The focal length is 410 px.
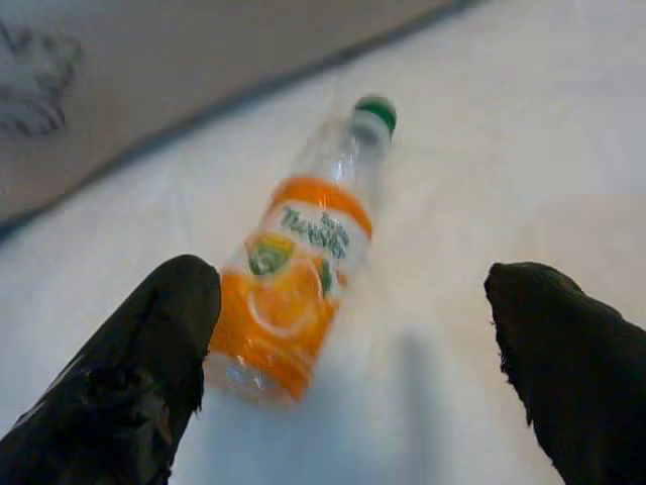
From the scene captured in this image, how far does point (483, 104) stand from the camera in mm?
320

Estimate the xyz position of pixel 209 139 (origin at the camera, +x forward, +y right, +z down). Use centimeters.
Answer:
(27.1, -7.4, -6.4)

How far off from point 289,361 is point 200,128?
0.551 ft

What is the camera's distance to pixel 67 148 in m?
0.203

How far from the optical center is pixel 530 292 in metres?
0.085

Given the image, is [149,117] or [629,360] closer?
[629,360]

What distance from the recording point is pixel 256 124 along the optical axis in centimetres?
28.1

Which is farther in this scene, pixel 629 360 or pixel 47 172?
pixel 47 172

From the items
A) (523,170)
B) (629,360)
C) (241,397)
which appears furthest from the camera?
(523,170)

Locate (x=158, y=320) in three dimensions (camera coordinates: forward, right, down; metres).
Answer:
(0.073, -0.029, 0.015)

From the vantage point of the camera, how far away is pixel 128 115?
21.2 centimetres

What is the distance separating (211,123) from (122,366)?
9.10 inches

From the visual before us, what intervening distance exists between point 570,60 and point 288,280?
331 mm

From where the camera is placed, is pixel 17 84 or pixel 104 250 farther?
pixel 104 250

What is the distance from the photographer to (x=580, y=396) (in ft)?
0.223

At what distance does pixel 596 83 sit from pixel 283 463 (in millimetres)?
369

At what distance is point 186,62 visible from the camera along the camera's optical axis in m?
0.210

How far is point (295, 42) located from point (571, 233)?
214 mm

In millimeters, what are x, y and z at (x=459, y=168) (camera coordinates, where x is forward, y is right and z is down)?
(287, 96, -49)

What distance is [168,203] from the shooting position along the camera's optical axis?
9.80 inches

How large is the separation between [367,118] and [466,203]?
0.086 meters

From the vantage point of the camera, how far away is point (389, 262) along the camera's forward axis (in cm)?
24.7

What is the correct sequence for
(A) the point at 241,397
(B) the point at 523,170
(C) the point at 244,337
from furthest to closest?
(B) the point at 523,170 > (A) the point at 241,397 > (C) the point at 244,337
